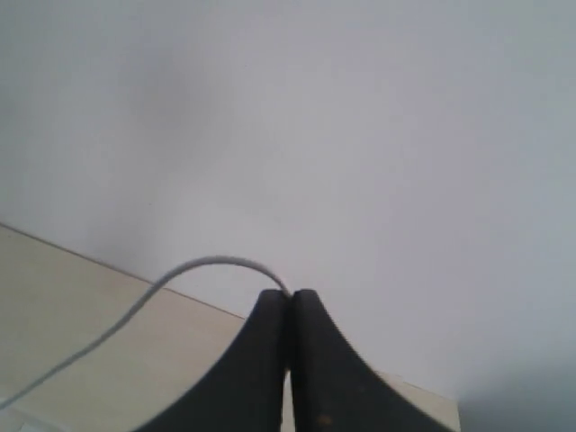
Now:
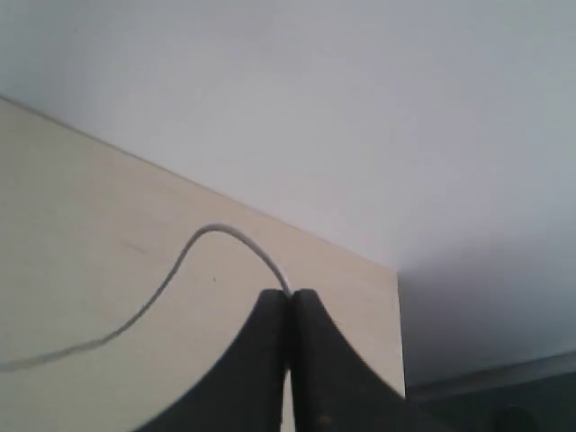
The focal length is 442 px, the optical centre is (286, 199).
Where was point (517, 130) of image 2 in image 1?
[533, 252]
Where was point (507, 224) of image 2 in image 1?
[556, 340]
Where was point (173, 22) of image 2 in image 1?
[222, 193]
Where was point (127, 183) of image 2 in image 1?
[190, 323]
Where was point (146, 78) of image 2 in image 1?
[204, 235]
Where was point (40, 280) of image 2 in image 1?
[117, 421]
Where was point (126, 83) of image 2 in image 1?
[188, 240]
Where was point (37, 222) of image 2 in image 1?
[116, 367]
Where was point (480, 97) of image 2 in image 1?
[489, 227]
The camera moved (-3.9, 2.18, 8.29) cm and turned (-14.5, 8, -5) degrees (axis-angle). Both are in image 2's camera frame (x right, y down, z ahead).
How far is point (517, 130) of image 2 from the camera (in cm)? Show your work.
In image 1: (533, 252)
Lens distortion: small
With the camera's turn undone = (533, 252) rotated by (14.5, -8, 5) degrees = (456, 157)
Shift in x = 456 - 517 = -61 px
Pixels from centre = 456 - 286 = 170 px
Depth = (focal length × move right - pixels from centre × move ahead) / shift = (442 × (-3.9) - 170 × 8.29) / (-61) = (-1723.8 - 1409.3) / (-61) = -3133.1 / (-61) = 51.4 cm
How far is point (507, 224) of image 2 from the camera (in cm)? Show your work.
In image 1: (556, 340)
Lens distortion: small
With the camera's turn undone = (556, 340) rotated by (14.5, -8, 5) degrees = (460, 236)
Shift in x = 460 - 507 = -47 px
Pixels from centre = 460 - 286 = 174 px
Depth = (focal length × move right - pixels from centre × move ahead) / shift = (442 × (-3.9) - 174 × 8.29) / (-47) = (-1723.8 - 1442.46) / (-47) = -3166.26 / (-47) = 67.4 cm
